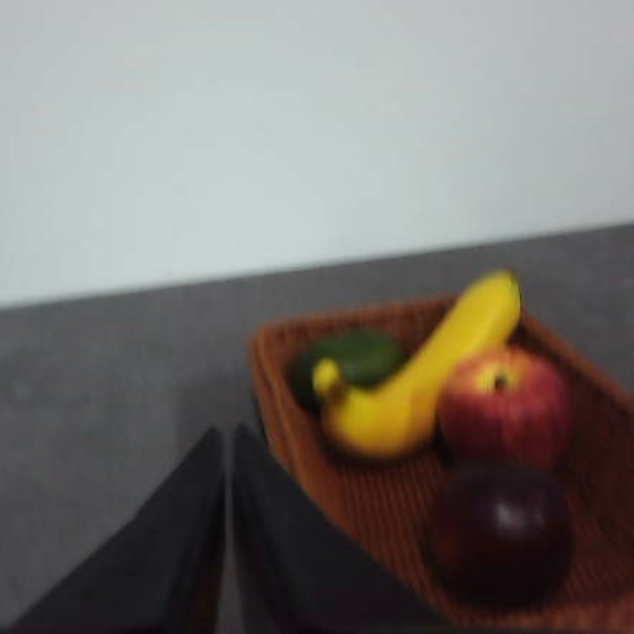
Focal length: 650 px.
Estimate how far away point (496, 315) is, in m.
0.424
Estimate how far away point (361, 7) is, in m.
0.657
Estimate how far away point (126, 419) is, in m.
0.501
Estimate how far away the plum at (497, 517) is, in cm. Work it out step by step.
Real span ≈ 5.9 cm
Edges: (497, 464), (497, 605)
Apparent span = 605 - 464 = 141 px
Depth = focal length * real span / apparent span = 650 * 5.9 / 141 = 27.2 cm
